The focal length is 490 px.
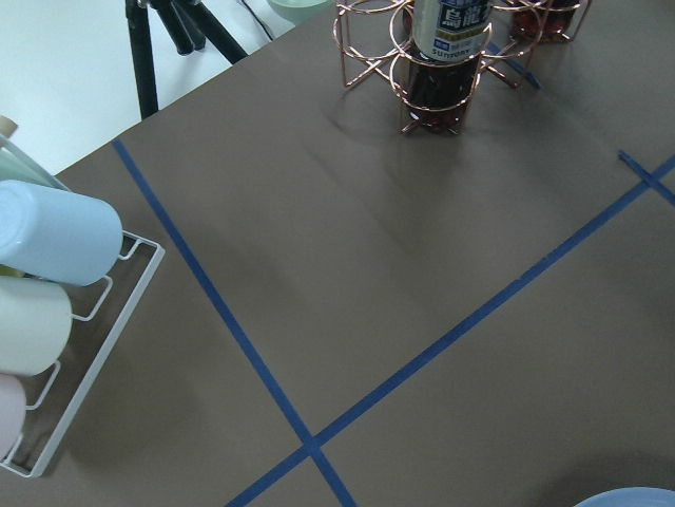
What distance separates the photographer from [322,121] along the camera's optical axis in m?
0.540

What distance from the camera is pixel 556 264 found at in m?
0.454

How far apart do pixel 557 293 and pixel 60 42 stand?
4.476 feet

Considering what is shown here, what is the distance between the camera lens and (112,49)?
4.073 feet

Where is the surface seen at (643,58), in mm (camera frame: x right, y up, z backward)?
(332, 215, -530)

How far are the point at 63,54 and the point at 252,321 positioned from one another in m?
1.156

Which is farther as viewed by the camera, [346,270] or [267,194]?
[267,194]

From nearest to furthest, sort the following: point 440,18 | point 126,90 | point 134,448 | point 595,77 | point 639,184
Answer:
point 440,18
point 134,448
point 639,184
point 595,77
point 126,90

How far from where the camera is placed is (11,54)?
1265 mm

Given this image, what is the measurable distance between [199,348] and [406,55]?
1.097 ft

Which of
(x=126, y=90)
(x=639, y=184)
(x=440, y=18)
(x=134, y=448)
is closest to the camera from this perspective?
(x=440, y=18)

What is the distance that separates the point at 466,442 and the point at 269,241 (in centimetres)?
25.8

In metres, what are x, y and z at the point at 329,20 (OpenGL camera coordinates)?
(-0.010, 0.286, -0.596)

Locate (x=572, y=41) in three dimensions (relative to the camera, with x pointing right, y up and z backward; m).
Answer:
(0.262, 0.240, -0.547)

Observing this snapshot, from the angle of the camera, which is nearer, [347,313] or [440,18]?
[440,18]

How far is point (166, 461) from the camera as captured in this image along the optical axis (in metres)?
0.422

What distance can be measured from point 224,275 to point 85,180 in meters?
0.205

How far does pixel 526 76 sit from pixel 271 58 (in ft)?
0.956

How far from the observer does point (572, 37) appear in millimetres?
547

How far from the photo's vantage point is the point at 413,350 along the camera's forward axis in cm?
43.7

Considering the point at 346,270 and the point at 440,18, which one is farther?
the point at 346,270

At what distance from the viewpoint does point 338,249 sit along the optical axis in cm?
48.1

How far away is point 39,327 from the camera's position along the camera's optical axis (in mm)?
369
